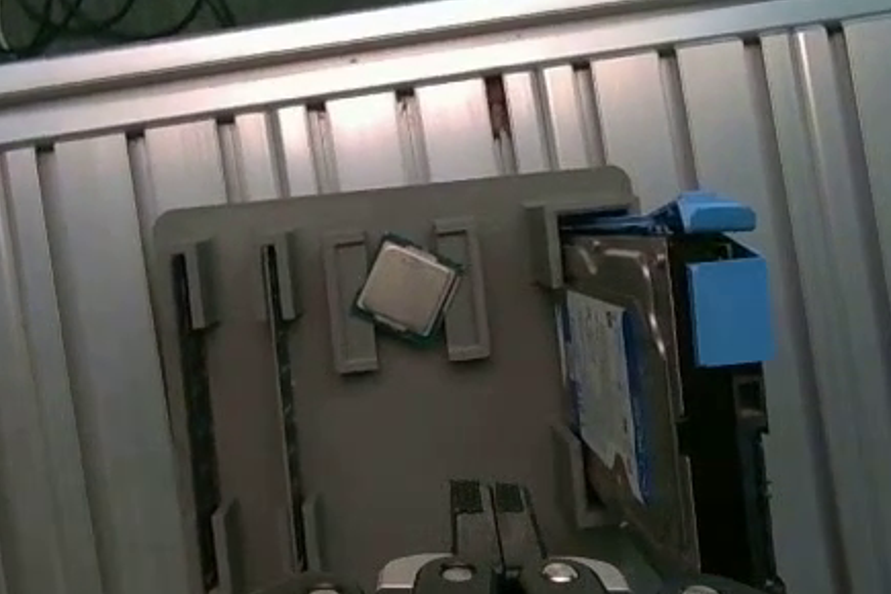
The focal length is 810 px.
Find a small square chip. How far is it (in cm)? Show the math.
Location: (408, 287)
Edges: (390, 329), (425, 251)
Apparent span = √((425 - 390)² + (329 - 251)²) = 85 px
True span ≈ 3.6 cm
Distance from the camera = focal length · true span / apparent span = 810 · 3.6 / 85 = 34.3 cm
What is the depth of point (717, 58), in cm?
36.8
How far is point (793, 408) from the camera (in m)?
0.364
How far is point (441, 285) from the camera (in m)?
0.339
